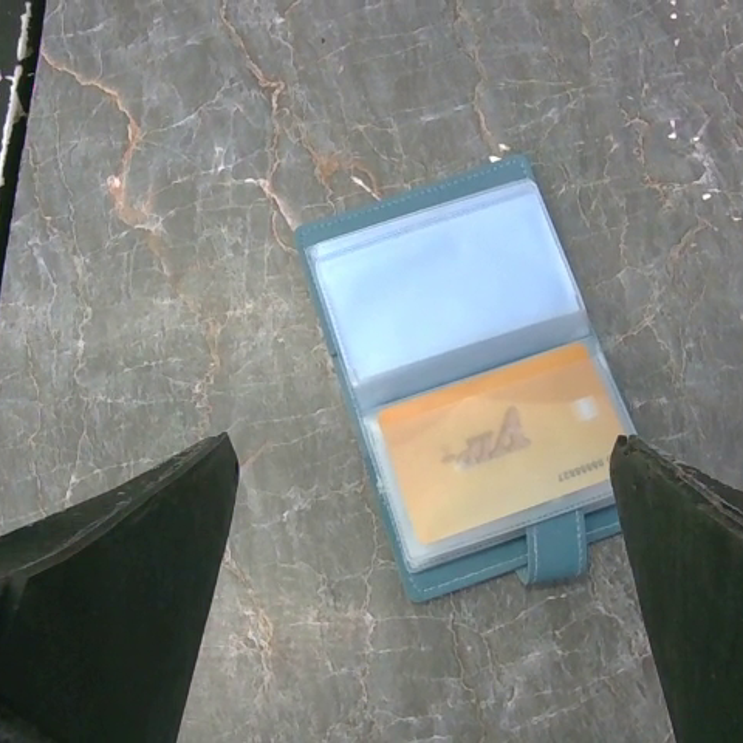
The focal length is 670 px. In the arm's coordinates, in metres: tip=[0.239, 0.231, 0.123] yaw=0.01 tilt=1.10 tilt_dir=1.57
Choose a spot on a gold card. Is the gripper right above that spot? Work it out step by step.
Gold card: pixel (497, 440)
Where the gripper would land: (418, 477)
Gap right in the image ≈ 0.029 m
Gap up in the image ≈ 0.014 m
Image right, in the arm's axes = (cos(yaw), sin(yaw)) = (cos(0.01), sin(0.01)) = (1.000, 0.010)
Image up, in the arm's axes = (-sin(yaw), cos(yaw)) = (-0.010, 1.000)
Move = gap right × image right + gap up × image up = 0.029 × (1.000, 0.010) + 0.014 × (-0.010, 1.000) = (0.029, 0.014) m
Goal = tip + move = (0.239, 0.231) + (0.029, 0.014) = (0.268, 0.245) m
Length of the move = √(0.029² + 0.014²) = 0.032 m
Lined up (within 0.02 m)? 0.032 ≥ 0.02, so no
